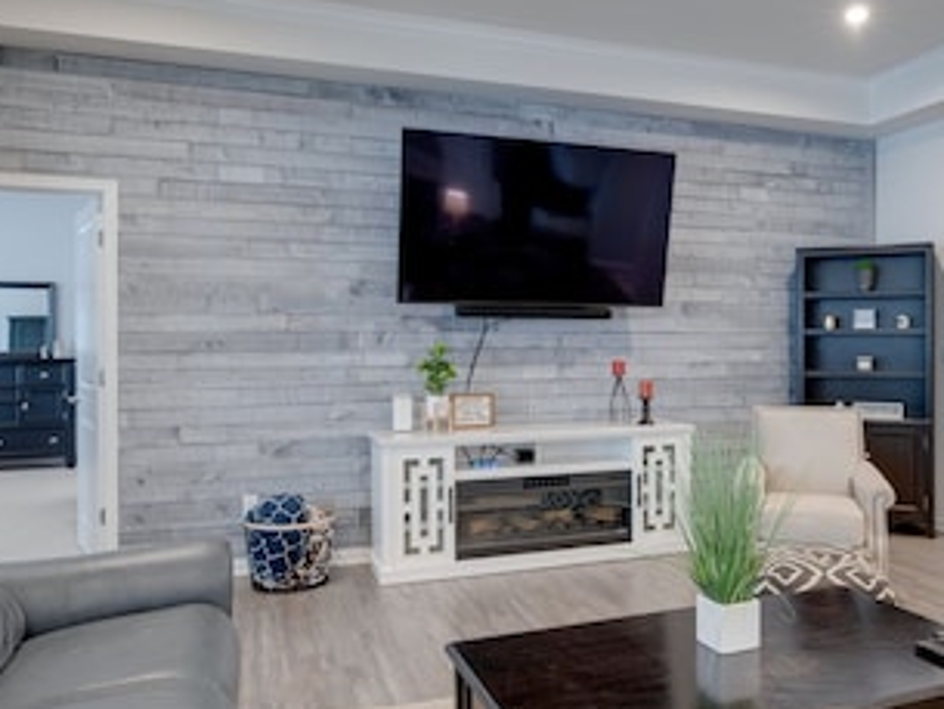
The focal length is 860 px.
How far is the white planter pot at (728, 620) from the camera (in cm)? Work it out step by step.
Edges: (695, 623), (762, 623)
Actual size: about 15.7 cm
Size in pixels = 762 - 695 = 67 px
Distance from the camera = focal length * actual size / size in pixels = 860 * 15.7 / 67 = 201.5 cm
